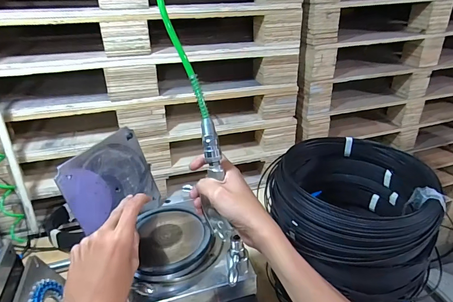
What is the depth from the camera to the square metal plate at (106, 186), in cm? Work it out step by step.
Edge pixels: (67, 205), (150, 164)
Physical size parallel to the image plane ~ 15.8 cm
Apparent size = sqrt((150 - 67)**2 + (205 - 164)**2) = 93 px
Focal length ~ 320 px
Depth = focal length * physical size / apparent size = 320 * 15.8 / 93 = 54.4 cm
